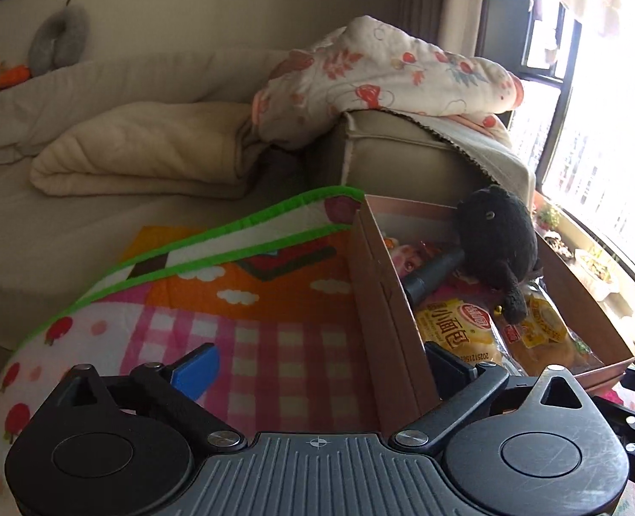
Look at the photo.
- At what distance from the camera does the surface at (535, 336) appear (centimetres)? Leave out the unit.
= 18.4
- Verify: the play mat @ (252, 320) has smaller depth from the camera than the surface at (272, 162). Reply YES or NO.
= YES
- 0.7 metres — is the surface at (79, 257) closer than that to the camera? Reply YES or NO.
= YES
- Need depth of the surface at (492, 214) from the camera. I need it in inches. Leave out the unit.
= 8.7
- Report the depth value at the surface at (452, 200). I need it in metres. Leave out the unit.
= 0.331
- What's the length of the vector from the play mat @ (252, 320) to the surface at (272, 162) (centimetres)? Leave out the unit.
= 55.1
